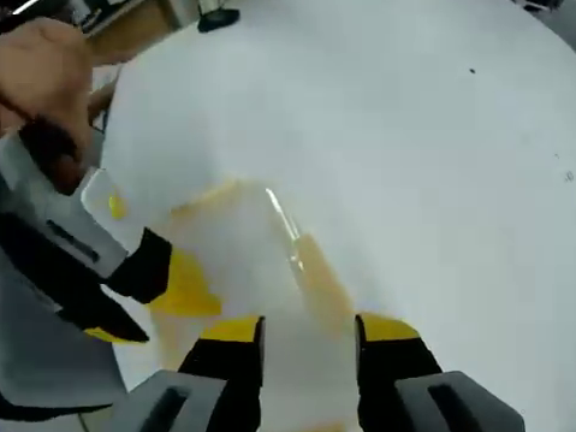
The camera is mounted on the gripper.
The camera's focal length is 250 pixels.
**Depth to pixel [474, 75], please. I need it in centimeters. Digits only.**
25.8

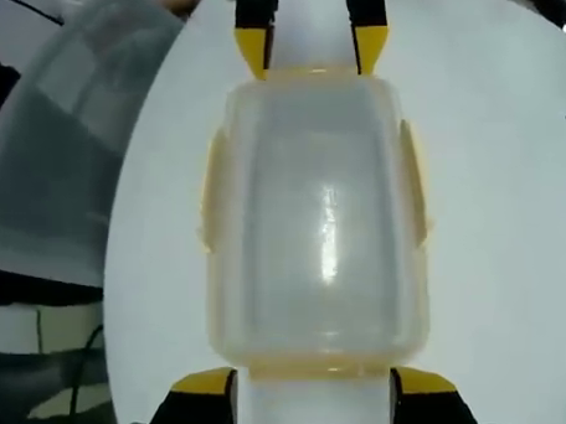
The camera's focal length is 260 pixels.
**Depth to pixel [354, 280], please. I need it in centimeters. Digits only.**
17.4

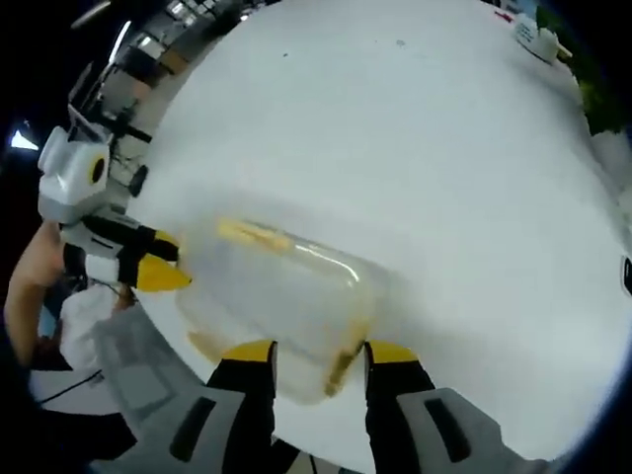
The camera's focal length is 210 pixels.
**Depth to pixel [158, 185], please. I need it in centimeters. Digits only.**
36.3

